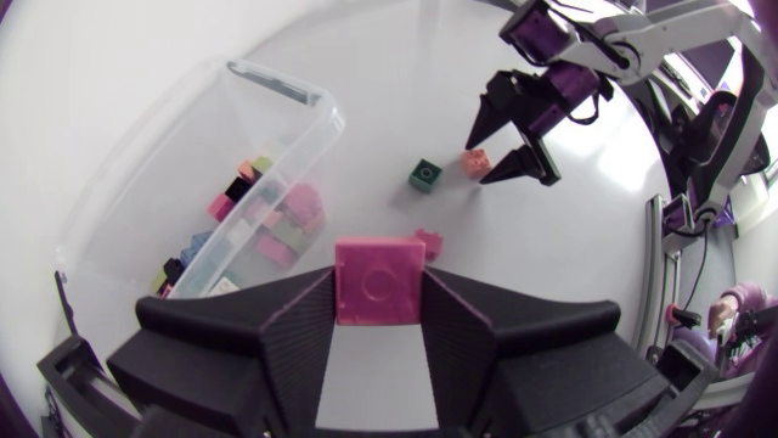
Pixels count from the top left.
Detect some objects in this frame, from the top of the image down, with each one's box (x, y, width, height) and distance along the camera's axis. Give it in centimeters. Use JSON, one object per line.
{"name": "light green toy block", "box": [252, 156, 22, 18], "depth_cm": 30.1}
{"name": "light green toy block", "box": [270, 217, 40, 37], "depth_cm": 26.1}

